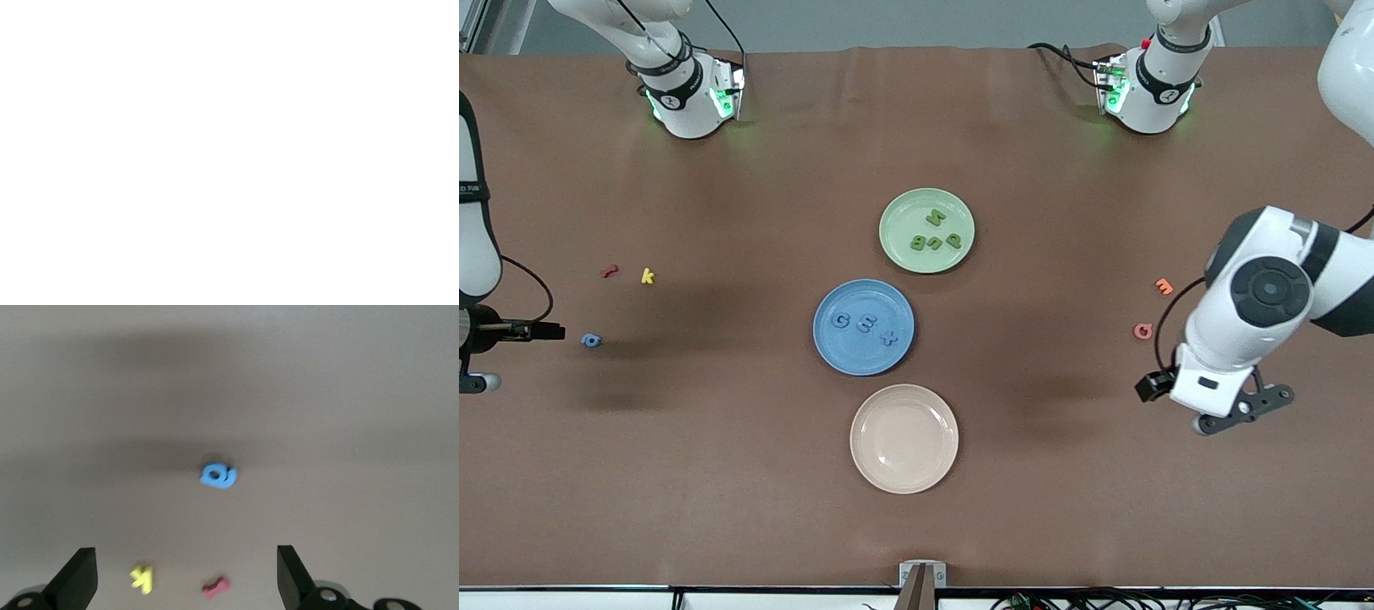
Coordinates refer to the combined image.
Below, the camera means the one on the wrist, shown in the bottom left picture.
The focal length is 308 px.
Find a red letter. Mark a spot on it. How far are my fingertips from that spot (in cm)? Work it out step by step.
Where the fingertips would meet: pixel (186, 552), depth ≈ 16.4 cm
Red letter: pixel (215, 588), depth ≈ 35.9 cm
Forward = object depth - fingertip depth = 35.9 - 16.4 = 19.5 cm
Right of the fingertips ≈ 2.1 cm
Down from the fingertips ≈ 11.4 cm
Distance = √(forward² + right² + down²) = √(19.5² + 2.1² + 11.4²) = 22.7 cm
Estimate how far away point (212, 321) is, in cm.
26.1
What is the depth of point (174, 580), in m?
0.37
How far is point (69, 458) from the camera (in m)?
0.31
